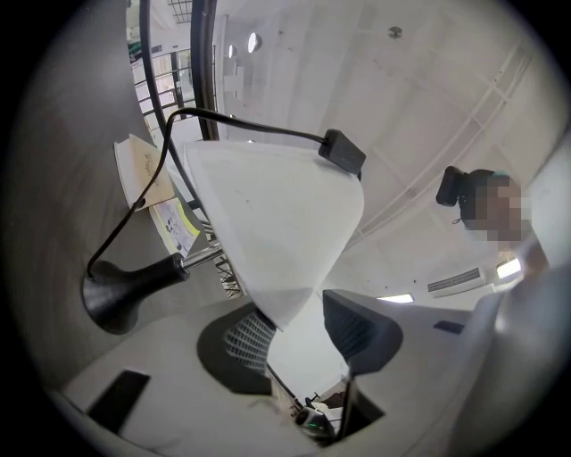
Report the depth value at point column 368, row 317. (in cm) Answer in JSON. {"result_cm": 6.1}
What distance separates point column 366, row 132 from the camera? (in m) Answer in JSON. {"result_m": 2.132}
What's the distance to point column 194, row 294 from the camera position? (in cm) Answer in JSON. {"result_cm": 36.5}
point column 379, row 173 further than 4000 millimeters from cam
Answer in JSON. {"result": false}
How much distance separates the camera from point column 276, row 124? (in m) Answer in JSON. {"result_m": 4.263}
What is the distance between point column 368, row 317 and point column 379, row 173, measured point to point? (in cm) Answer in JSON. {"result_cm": 296.7}
